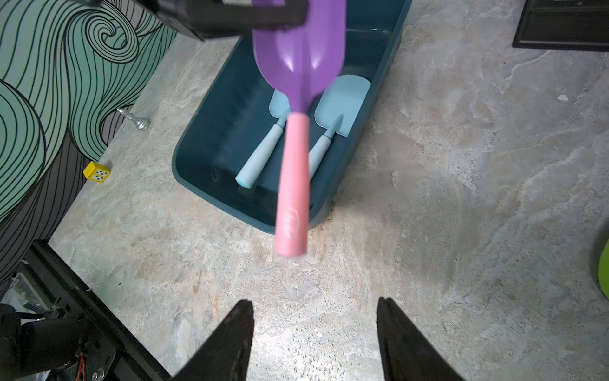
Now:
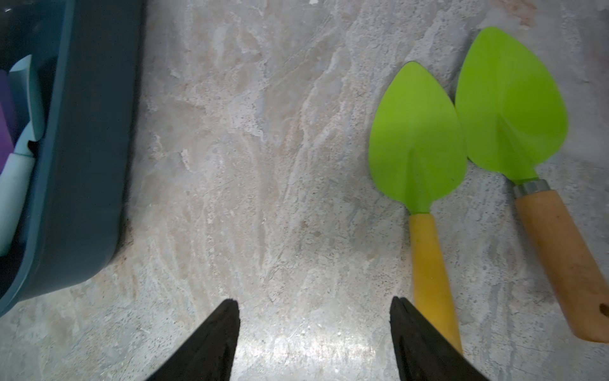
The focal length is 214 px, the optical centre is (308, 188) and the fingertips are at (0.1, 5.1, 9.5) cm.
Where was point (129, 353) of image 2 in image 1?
[304, 299]
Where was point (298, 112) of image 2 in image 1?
[519, 185]
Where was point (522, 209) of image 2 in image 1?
out of view
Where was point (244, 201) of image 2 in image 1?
[441, 234]
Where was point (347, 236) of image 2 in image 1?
[546, 315]
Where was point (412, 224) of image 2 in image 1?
out of view
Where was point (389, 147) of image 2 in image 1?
out of view
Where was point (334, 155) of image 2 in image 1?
[550, 237]
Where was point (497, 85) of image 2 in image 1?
out of view
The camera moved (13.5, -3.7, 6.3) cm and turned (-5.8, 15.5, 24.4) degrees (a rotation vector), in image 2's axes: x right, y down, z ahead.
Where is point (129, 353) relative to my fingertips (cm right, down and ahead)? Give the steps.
In image 1: (304, 299)
Lens distortion: small
Corrected for the turn = (304, 299) rotated by (5.8, -15.5, -24.4) degrees = (289, 279)
Parallax in x = 289 - 129 = 160 px
Pixels from centre = 289 - 308 = -19 px
Depth = (focal length * move right - pixels from centre * move ahead) / parallax = (214 * 13.5 - (-19) * 6.3) / 160 = (2889 - (-119.7)) / 160 = 3008.7 / 160 = 18.8 cm
Right of the camera: about -15.8 cm
Down from the camera: about 13.5 cm
Offset = (right, down, depth) - fingertips = (-15.8, 13.5, 18.8) - (0.1, 5.1, 9.5) = (-15.9, 8.4, 9.3) cm
If I closed now, would that point be between the fingertips? no
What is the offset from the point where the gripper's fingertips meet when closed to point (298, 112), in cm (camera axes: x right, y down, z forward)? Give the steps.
In image 1: (519, 185)
Lens distortion: small
Corrected for the turn = (519, 185) rotated by (5.8, -15.5, -24.4) degrees = (412, 104)
Parallax in x = 412 - 298 = 114 px
Pixels from centre = 412 - 308 = 104 px
Depth = (focal length * move right - pixels from centre * move ahead) / parallax = (214 * 13.5 - 104 * 6.3) / 114 = (2889 - 655.2) / 114 = 2233.8 / 114 = 19.6 cm
Right of the camera: about -0.9 cm
Down from the camera: about -6.5 cm
Offset = (right, down, depth) - fingertips = (-0.9, -6.5, 19.6) - (0.1, 5.1, 9.5) = (-1.0, -11.6, 10.1) cm
If I closed now, would that point be between the fingertips? no
